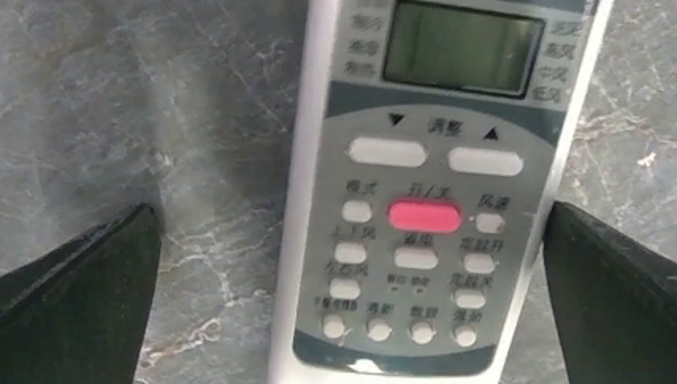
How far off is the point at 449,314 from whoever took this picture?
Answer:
About 14.9 centimetres.
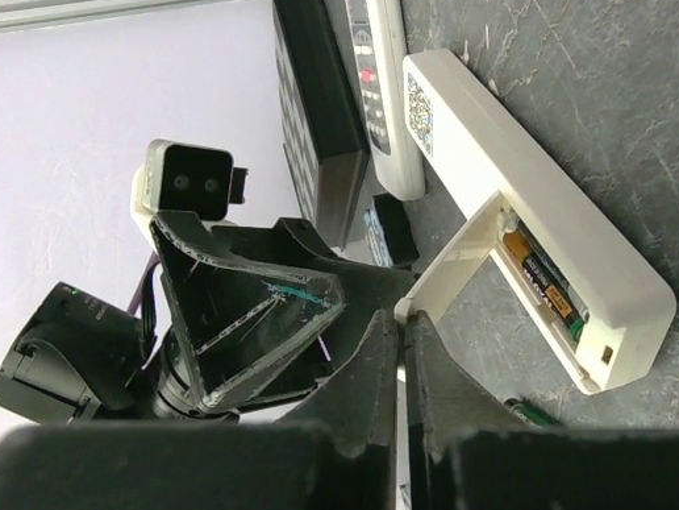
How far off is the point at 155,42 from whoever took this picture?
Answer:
About 79.2 centimetres.
